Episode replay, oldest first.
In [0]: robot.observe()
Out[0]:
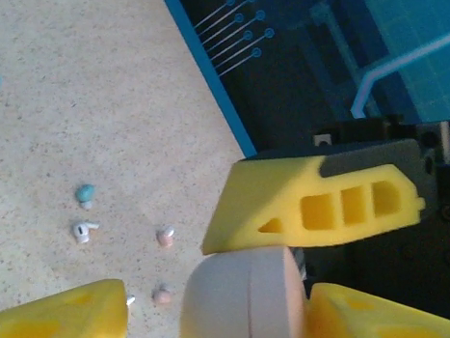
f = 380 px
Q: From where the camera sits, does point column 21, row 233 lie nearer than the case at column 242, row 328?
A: no
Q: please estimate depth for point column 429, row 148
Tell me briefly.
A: About 13.0 centimeters from the camera.
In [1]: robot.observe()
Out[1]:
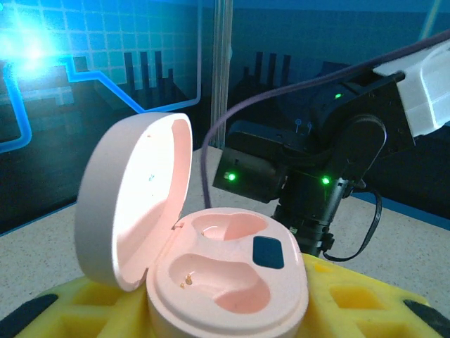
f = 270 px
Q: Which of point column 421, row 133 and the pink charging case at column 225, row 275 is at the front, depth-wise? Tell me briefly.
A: Pretty sure it's the pink charging case at column 225, row 275.
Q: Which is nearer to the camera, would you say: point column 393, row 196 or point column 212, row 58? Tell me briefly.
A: Point column 393, row 196 is closer.
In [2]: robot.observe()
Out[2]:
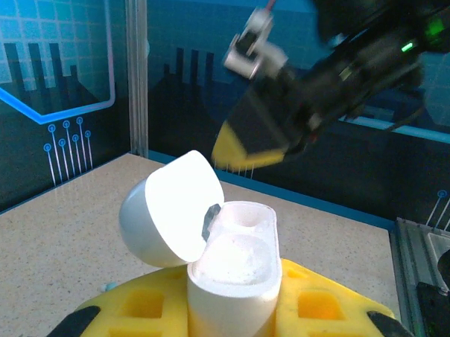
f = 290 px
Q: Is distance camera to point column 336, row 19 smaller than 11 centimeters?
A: no
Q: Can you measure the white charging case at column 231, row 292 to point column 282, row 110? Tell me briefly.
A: Around 19.9 centimeters, point to point.
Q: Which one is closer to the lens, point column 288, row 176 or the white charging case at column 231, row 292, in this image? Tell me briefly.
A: The white charging case at column 231, row 292, it seems.
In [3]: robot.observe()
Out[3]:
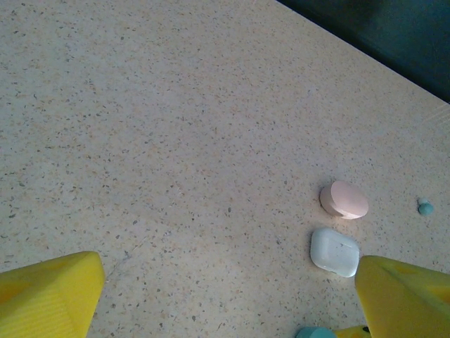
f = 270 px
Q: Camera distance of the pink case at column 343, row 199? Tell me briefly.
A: I'd estimate 32.2 centimeters.
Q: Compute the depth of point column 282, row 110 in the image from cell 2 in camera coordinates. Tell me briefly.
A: Depth: 23.6 centimeters.
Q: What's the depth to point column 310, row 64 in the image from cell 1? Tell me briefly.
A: It's roughly 69.7 centimeters from the lens.
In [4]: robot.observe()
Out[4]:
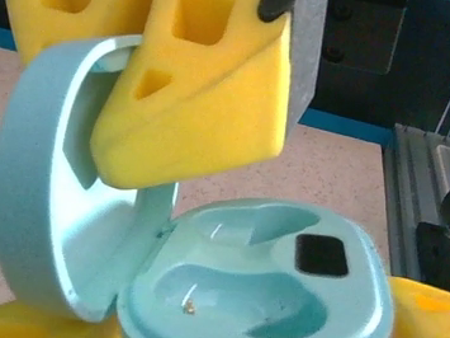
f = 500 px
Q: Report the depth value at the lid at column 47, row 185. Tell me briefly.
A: Estimated at 5.3 centimeters.
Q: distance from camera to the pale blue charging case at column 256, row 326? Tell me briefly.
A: 6.8 centimeters from the camera.
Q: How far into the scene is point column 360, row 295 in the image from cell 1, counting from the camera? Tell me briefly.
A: About 6.6 centimeters from the camera.
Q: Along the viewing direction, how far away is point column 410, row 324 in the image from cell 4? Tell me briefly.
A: I'd estimate 7.0 centimeters.
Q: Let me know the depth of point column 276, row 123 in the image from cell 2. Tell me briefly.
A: I'd estimate 23.6 centimeters.
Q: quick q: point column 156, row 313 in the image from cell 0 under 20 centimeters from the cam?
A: no
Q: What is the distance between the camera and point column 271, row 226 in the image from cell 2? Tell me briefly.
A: About 7.9 centimeters.
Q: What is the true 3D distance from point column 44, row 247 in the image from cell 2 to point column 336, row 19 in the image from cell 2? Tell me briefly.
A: roughly 52.8 centimeters
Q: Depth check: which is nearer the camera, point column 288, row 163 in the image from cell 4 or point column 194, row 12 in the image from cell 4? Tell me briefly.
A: Should be point column 194, row 12 in the image from cell 4.
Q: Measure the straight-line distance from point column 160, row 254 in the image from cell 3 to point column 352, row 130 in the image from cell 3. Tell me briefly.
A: Around 34.1 centimeters, point to point.
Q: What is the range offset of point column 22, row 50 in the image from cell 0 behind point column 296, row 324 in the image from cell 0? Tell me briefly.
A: Approximately 34.0 centimeters.
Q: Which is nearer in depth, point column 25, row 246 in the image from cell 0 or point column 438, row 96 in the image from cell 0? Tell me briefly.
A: Point column 25, row 246 in the image from cell 0 is closer.
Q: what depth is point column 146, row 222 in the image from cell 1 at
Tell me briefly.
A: About 9.0 centimeters from the camera.
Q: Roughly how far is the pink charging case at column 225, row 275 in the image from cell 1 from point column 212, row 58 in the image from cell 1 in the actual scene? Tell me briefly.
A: About 84.4 centimeters, straight-line.
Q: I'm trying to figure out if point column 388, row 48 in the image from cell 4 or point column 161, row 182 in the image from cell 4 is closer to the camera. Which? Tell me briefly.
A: The closer one is point column 161, row 182 in the image from cell 4.
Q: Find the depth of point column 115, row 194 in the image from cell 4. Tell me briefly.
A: 8.6 centimeters, roughly.
